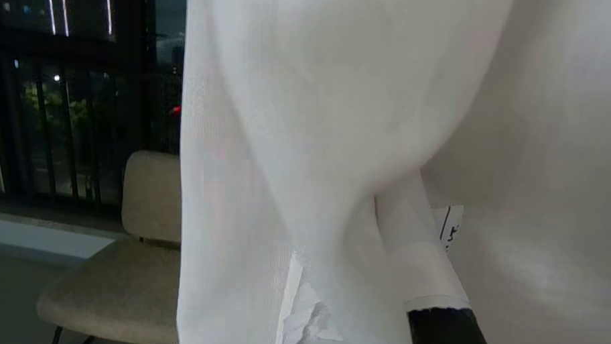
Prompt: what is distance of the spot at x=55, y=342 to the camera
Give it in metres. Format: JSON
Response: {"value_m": 1.542}

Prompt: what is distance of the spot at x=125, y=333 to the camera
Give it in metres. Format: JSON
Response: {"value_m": 1.427}

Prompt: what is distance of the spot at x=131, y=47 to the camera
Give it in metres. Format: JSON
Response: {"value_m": 1.858}

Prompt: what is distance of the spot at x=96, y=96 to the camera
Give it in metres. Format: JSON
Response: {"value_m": 1.969}

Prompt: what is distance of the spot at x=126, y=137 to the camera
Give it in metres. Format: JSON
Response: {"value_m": 2.030}

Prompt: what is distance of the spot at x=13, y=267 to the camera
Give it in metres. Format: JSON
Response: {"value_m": 2.184}

